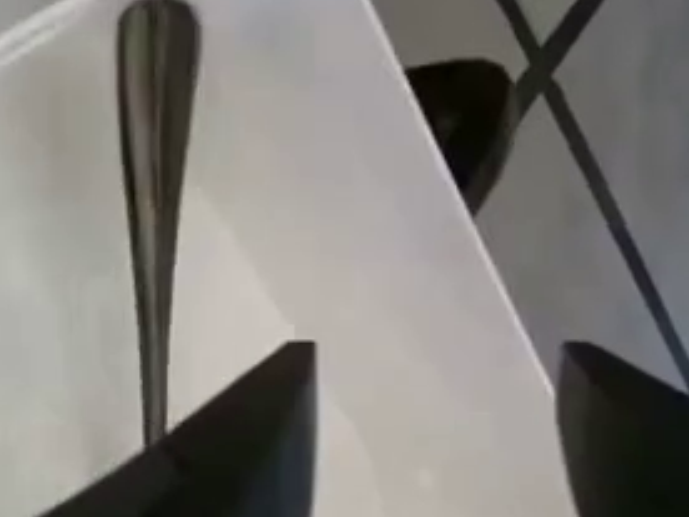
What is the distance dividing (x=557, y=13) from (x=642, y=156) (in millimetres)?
496

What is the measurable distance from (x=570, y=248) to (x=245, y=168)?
68.47 inches

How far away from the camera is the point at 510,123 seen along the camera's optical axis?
0.255 m

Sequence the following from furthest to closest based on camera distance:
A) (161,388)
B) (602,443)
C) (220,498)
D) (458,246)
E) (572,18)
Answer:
1. (572,18)
2. (161,388)
3. (458,246)
4. (602,443)
5. (220,498)

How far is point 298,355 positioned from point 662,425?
0.042m

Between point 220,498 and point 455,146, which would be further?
point 455,146

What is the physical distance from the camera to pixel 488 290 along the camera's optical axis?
0.180 m

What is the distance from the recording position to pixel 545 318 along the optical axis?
5.834 feet

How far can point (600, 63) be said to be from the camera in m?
1.981

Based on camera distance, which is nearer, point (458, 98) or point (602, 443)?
point (602, 443)

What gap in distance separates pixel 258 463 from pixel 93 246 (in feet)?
0.444

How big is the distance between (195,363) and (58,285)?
0.041 meters

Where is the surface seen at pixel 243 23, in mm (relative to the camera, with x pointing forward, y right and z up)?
(164, -20, 48)

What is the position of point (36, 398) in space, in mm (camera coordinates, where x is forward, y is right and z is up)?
(187, -70, -32)

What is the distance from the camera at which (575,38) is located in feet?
6.228

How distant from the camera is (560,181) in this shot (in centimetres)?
183.6

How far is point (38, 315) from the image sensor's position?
0.188 m

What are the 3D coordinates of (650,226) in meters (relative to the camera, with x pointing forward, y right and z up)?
(2.124, 0.812, 0.086)

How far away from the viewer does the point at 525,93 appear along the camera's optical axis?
5.737 feet

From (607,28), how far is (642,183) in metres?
0.413

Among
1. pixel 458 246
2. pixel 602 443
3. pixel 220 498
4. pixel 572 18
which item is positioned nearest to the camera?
pixel 220 498

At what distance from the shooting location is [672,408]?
0.083m

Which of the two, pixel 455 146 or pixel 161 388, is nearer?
pixel 161 388
